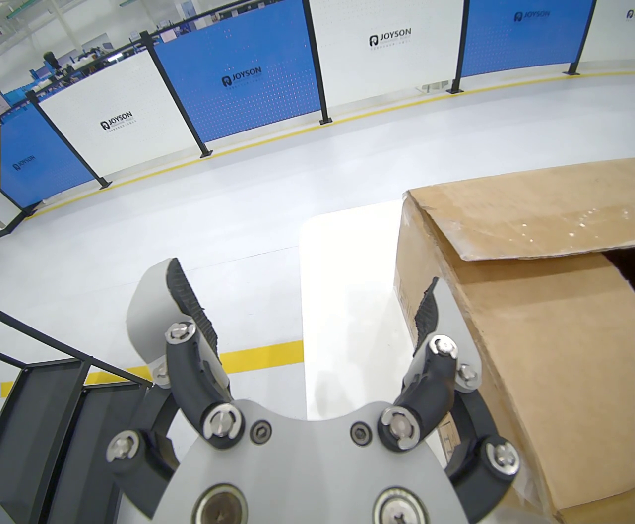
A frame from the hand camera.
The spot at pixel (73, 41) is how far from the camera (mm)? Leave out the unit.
3050

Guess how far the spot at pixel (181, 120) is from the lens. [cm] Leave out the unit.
243.9

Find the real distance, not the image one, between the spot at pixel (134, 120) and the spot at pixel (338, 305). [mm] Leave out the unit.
3177

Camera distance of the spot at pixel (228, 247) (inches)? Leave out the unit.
62.1

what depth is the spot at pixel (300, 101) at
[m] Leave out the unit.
2.456

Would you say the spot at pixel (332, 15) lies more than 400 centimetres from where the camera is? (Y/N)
N

